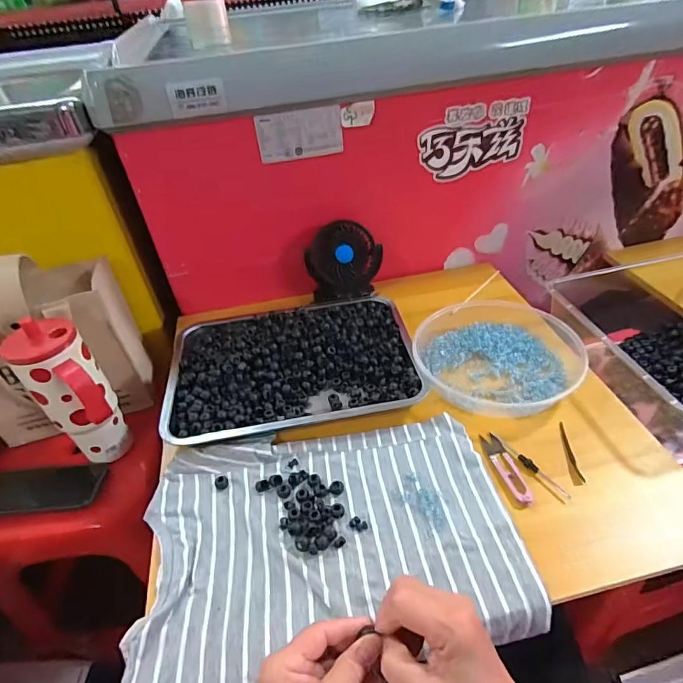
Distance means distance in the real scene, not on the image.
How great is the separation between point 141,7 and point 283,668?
2062 mm

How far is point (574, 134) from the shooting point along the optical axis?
78.5 cm

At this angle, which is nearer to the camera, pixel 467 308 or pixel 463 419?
pixel 463 419

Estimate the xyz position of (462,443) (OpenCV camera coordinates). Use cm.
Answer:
(14.7, 12.5, 54.4)

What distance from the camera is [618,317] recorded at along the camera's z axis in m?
1.09

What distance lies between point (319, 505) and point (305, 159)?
50.9 cm

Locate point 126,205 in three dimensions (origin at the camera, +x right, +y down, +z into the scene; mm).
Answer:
(-343, -215, 749)

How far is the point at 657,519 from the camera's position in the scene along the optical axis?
45.8 centimetres

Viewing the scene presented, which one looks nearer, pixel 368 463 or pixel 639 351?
pixel 368 463

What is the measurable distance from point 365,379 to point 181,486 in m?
0.28

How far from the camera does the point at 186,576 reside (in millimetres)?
449

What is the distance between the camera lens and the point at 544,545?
1.453ft

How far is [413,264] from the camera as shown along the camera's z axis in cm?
85.4

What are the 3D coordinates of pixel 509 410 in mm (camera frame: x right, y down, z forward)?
(217, 90, 578)

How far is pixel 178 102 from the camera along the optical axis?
2.043ft

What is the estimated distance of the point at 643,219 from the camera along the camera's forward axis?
922 mm

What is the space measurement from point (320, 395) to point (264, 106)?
418mm

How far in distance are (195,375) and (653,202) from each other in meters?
0.92

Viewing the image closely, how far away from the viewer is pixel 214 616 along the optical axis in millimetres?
418

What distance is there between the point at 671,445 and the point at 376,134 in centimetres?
62.1

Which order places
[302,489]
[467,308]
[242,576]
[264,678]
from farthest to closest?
[467,308], [302,489], [242,576], [264,678]

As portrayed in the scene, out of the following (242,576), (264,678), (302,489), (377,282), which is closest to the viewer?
(264,678)
